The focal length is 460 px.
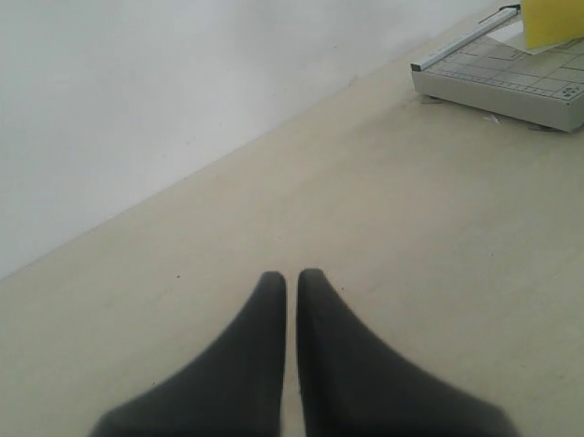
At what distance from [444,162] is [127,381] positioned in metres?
0.360

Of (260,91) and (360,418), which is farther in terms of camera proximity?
(260,91)

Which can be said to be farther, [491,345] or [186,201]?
[186,201]

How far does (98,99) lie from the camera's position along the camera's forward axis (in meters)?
0.576

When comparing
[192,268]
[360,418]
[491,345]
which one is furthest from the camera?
[192,268]

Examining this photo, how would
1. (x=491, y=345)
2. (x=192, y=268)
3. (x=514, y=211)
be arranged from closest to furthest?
(x=491, y=345)
(x=514, y=211)
(x=192, y=268)

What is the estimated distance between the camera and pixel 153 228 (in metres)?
0.596

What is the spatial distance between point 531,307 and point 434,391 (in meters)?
0.284

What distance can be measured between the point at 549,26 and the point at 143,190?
0.539m

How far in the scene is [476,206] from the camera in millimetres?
403

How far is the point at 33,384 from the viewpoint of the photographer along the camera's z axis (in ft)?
1.445

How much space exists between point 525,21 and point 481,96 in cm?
8.6

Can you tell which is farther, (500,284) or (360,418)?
(500,284)

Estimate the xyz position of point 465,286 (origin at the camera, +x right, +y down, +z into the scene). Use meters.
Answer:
(0.127, 0.049, 0.341)

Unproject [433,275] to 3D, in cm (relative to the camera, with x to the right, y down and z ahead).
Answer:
(10.9, 4.4, 36.0)

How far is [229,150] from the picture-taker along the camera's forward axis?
0.690 metres

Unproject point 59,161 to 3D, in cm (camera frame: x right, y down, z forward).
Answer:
(-29.9, -7.4, 59.3)

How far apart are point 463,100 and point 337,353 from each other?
1.682 ft

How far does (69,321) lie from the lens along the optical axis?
0.500 meters

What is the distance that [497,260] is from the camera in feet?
1.142

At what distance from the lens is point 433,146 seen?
0.502 m

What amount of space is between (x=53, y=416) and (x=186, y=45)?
44.1 centimetres

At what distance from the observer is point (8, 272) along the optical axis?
25.00 inches
